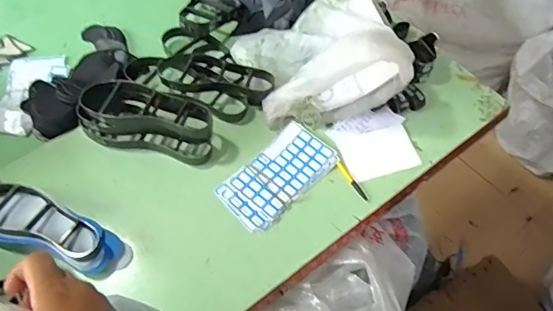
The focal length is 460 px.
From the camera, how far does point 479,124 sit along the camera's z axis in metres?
0.994

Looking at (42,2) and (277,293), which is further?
(42,2)

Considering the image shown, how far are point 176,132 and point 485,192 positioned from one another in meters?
1.326

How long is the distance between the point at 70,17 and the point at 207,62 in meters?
0.392

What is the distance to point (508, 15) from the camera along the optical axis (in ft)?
5.413

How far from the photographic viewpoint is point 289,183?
0.916 metres

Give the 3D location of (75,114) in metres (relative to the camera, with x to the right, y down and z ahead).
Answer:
(-0.406, -0.082, 0.931)

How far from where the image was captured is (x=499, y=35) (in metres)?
1.693

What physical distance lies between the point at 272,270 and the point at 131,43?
648 mm

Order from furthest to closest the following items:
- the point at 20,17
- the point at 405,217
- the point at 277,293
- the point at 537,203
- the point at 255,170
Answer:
the point at 537,203 > the point at 20,17 > the point at 405,217 > the point at 255,170 > the point at 277,293

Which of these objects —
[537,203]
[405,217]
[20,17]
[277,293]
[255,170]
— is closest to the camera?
[277,293]

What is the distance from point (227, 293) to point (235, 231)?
0.114 metres

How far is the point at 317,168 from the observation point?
0.935 meters

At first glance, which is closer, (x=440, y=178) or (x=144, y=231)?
(x=144, y=231)

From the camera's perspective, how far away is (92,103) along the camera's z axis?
87.6cm

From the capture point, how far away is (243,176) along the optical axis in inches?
36.18

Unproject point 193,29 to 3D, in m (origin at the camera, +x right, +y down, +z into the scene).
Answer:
(-0.196, -0.299, 1.097)

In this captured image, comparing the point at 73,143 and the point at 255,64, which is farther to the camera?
the point at 255,64

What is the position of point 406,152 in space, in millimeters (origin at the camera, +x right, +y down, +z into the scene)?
(274, -7, 973)

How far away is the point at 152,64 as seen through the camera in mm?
1035

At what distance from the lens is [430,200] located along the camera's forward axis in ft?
5.871

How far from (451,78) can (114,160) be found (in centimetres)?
77.6

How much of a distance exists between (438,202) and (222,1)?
1.128 m
